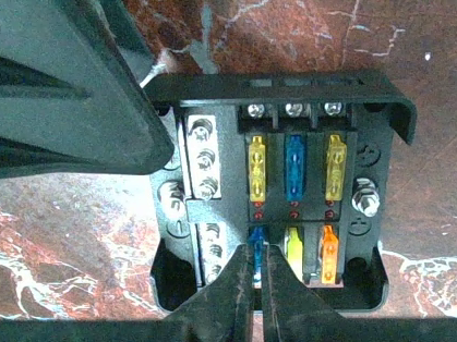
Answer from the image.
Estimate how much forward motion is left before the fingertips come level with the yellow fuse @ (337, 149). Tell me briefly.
1.5 centimetres forward.
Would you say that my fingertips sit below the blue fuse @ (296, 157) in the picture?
Yes.
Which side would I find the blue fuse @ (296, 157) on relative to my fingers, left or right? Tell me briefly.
From what I can see, right.
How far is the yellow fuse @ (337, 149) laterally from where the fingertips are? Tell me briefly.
Close to 2.9 centimetres right.
